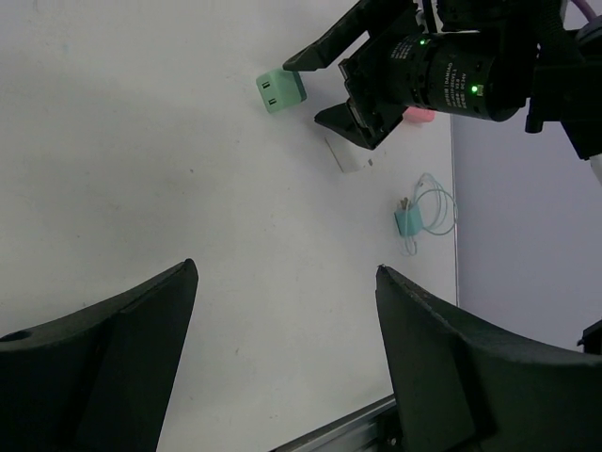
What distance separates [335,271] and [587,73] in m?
0.332

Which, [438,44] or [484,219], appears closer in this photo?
[438,44]

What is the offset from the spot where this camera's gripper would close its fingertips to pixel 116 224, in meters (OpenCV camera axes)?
(-0.139, -0.021, 0.140)

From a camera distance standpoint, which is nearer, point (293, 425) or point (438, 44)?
point (438, 44)

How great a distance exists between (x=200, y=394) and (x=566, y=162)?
76.1 cm

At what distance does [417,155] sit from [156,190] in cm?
49.4

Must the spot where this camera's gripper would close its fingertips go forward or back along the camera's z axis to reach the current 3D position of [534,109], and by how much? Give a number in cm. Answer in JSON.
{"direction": "forward", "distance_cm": 7.4}

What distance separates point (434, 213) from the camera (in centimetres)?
70.1

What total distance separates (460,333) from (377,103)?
11.00 inches

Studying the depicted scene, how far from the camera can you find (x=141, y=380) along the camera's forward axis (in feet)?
0.328

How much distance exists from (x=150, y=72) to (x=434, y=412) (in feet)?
1.096

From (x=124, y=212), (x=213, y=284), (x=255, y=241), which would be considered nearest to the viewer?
(x=124, y=212)

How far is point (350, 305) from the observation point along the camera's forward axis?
497 millimetres

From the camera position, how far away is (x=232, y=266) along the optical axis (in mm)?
366

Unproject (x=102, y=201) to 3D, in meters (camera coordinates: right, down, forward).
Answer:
(-0.153, -0.021, 0.284)

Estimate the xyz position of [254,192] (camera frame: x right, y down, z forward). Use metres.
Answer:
(-0.048, -0.038, 0.391)

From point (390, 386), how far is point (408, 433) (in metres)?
0.501

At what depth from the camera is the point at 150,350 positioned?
0.106 m

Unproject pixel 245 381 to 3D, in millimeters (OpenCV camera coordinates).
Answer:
(-54, 154, 369)

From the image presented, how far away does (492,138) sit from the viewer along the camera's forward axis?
0.800 metres

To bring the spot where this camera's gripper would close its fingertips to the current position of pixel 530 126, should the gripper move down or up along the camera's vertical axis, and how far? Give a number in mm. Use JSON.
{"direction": "up", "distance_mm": 82}

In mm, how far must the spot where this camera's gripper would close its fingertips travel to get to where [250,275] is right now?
239

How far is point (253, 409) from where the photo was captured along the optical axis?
37.4cm

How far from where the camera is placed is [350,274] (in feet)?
1.644

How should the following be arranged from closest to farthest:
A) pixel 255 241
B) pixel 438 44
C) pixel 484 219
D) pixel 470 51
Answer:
1. pixel 470 51
2. pixel 438 44
3. pixel 255 241
4. pixel 484 219

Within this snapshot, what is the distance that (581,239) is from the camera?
67.9 centimetres

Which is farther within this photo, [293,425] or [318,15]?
[318,15]
